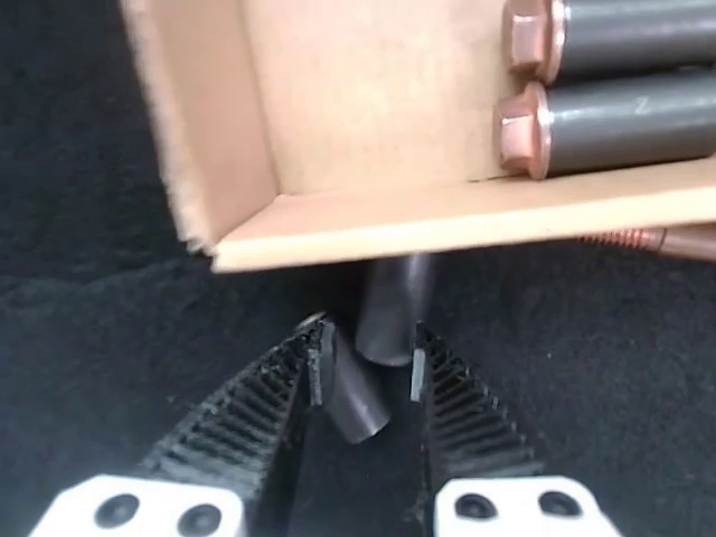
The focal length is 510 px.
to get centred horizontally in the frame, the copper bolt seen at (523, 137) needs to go left.
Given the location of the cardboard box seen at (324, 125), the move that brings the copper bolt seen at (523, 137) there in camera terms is 5 centimetres left, 1 centimetre up and 2 centimetres forward.
